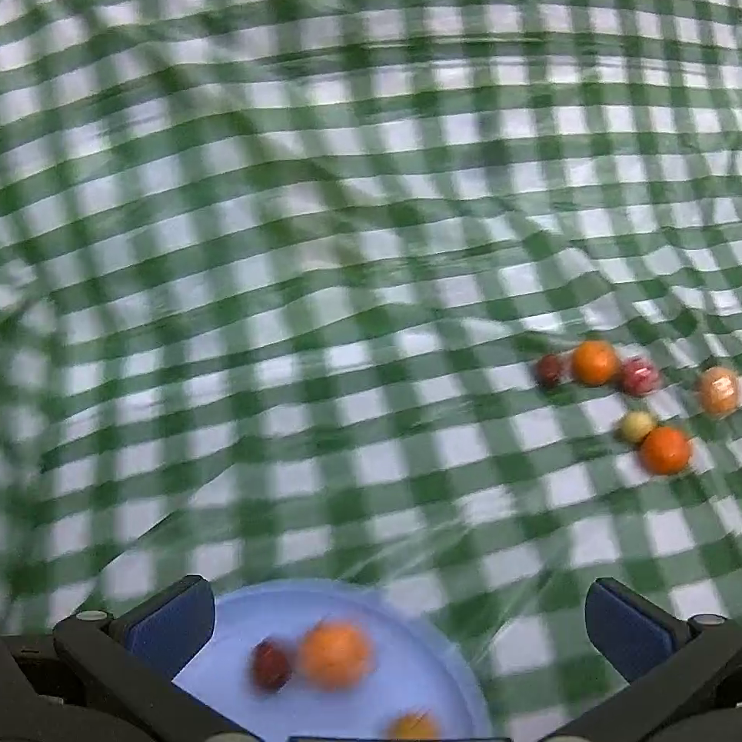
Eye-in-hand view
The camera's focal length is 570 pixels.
Operator: The plastic-wrapped orange at (333,657) less wide than 50 mm? True or false?
Robot: True.
Operator: please estimate depth for the blue plate
Use millimetres. A rough figure will do. Leave out the unit.
Robot: 295
Operator: Roughly how far is the red fruit at (268,660) from the blue plate at (418,667) in the actual scene (millimetres)? A rough figure will do. Leave out the unit.
Robot: 83
